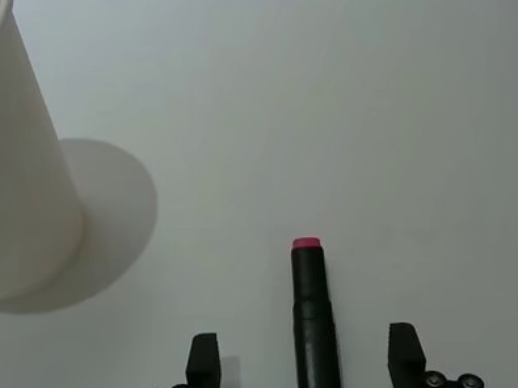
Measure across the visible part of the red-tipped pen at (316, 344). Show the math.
Actual span ≈ 1.6 cm
Edge pixels: (295, 347), (337, 343)
Span in pixels = √((337 - 295)² + (347 - 343)²) = 42 px
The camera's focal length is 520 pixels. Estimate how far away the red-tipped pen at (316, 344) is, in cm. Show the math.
Distance from the camera = focal length × actual span / span in pixels = 520 × 1.6 / 42 = 19.8 cm
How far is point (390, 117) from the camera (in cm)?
28.1
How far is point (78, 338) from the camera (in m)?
0.208
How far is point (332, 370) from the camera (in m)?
0.191
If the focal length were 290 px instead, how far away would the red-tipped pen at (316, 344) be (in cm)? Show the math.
Distance from the camera = focal length × actual span / span in pixels = 290 × 1.6 / 42 = 11.0 cm
